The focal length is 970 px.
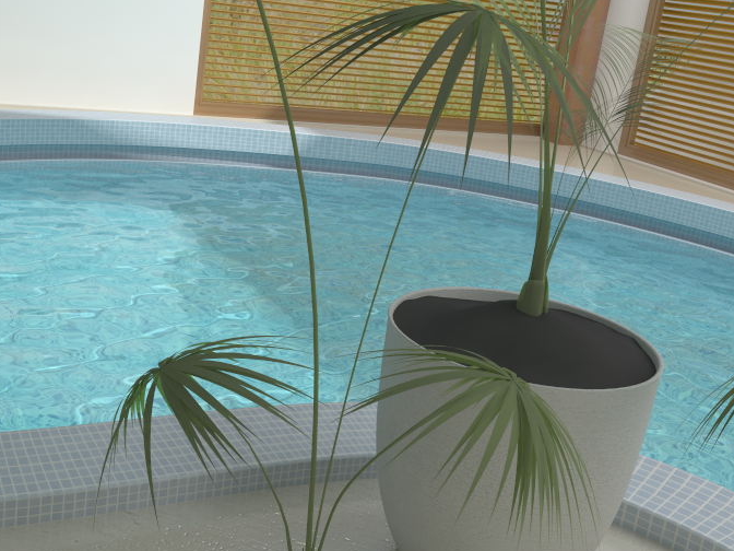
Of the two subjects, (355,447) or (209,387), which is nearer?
(355,447)

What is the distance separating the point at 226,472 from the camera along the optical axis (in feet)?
8.74

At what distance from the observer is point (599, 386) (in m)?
2.16

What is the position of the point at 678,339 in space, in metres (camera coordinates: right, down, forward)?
(1.72, 0.35, 5.45)

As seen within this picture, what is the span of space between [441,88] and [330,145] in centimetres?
732

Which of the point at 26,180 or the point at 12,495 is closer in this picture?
the point at 12,495

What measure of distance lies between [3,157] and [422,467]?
597 cm

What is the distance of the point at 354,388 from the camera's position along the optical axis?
415cm

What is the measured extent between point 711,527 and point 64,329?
280 centimetres

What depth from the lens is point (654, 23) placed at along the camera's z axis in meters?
9.92

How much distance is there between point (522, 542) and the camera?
220cm

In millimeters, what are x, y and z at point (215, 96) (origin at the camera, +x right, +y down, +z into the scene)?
(-2638, -3114, 16680)

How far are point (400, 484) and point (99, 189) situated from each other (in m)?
5.03

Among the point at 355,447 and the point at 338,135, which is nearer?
the point at 355,447

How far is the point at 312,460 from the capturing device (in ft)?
5.34

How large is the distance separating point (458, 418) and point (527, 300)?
0.36 metres

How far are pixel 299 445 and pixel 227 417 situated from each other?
1346mm

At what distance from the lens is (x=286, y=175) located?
26.8ft

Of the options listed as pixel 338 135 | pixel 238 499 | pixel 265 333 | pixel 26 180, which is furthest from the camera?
pixel 338 135

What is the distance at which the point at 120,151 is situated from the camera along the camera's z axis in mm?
7873

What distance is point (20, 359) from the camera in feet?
12.9

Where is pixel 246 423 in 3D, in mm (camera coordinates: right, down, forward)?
(-367, 448, 2944)

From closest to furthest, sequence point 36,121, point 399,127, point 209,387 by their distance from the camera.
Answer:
1. point 209,387
2. point 36,121
3. point 399,127
